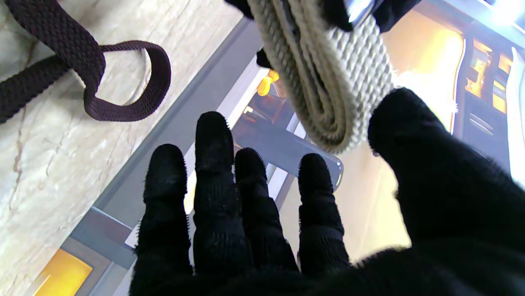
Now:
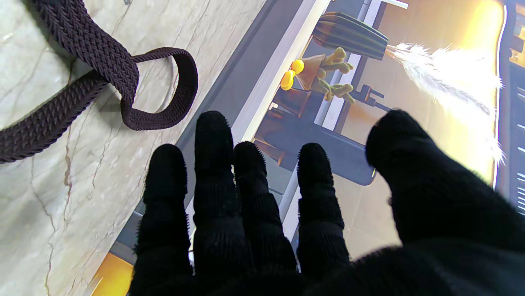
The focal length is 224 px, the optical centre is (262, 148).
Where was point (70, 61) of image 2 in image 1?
[30, 42]
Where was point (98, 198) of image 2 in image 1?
[51, 189]
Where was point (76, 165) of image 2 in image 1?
[28, 151]
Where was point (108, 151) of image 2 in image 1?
[66, 140]
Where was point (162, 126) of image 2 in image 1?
[129, 119]
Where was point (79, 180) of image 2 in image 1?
[31, 167]
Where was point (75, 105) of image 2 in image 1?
[30, 87]
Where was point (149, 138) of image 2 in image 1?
[115, 130]
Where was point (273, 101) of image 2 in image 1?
[248, 105]
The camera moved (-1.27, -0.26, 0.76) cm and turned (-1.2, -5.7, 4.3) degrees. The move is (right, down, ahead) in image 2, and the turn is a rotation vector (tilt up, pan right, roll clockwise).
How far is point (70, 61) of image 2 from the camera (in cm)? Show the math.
In image 1: (30, 42)
Lens distortion: too large to triangulate
Depth: about 16.0 cm
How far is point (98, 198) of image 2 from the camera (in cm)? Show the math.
In image 1: (51, 189)
Lens distortion: small
With the camera's turn undone = (51, 189) rotated by (1.2, 5.7, -4.3) degrees = (93, 195)
Parallax in x = 93 - 98 = -5 px, too small to triangulate
Depth: about 28.4 cm
